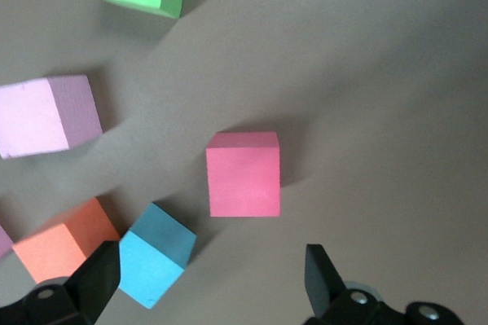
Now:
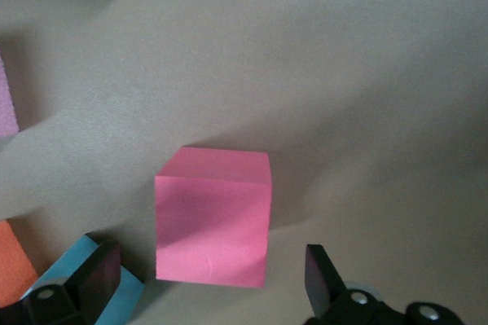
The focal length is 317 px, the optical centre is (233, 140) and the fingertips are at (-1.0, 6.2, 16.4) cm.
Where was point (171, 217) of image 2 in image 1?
[218, 174]
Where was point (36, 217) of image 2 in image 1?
[116, 192]
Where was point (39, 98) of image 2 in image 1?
[115, 109]
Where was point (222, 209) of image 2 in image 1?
[249, 167]
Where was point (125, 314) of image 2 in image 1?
[184, 259]
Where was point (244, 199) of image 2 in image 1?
[263, 159]
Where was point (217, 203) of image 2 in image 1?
[245, 163]
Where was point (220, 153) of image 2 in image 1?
[243, 134]
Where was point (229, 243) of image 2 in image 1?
[255, 188]
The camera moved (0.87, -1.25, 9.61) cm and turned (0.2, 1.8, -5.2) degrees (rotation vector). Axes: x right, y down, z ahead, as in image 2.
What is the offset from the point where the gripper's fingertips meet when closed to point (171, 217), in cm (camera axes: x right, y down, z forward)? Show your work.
Match in image 1: (218, 174)
Lens distortion: small
Corrected for the turn = (218, 174) rotated by (-0.2, -1.8, 5.2) degrees = (205, 173)
Parallax in y = 173 - 217 = -44 px
Pixels from centre = 173 - 140 = 33 px
Depth = (focal length * move down - pixels from centre * move ahead) / parallax = (317 * (-1.25) - 33 * 9.61) / (-44) = (-396.25 - 317.13) / (-44) = -713.38 / (-44) = 16.2 cm
Right of the camera = (x - centre x) * depth / focal length = (171 - 233) * 16.2 / 317 = -3.2 cm
Down from the camera = (y - centre y) * depth / focal length = (217 - 140) * 16.2 / 317 = 3.9 cm
Offset = (right, down, depth) - fingertips = (-3.2, 3.9, 16.2) - (-1.0, 6.2, 16.4) = (-2.2, -2.3, -0.2) cm
Between the fingers? no
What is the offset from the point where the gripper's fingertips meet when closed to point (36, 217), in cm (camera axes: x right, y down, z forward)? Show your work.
Match in image 1: (116, 192)
Lens distortion: small
Corrected for the turn = (116, 192) rotated by (-0.2, -1.8, 5.2) degrees = (100, 182)
Parallax in x = 100 - 36 = 64 px
Pixels from centre = 100 - 233 = -133 px
Depth = (focal length * move right - pixels from centre * move ahead) / parallax = (317 * 0.87 - (-133) * 9.61) / 64 = (275.79 - (-1278.13)) / 64 = 1553.92 / 64 = 24.3 cm
Right of the camera ≈ -15.2 cm
Down from the camera ≈ 6.0 cm
Offset = (right, down, depth) - fingertips = (-15.2, 6.0, 24.3) - (-1.0, 6.2, 16.4) = (-14.2, -0.2, 7.9) cm
Between the fingers? no
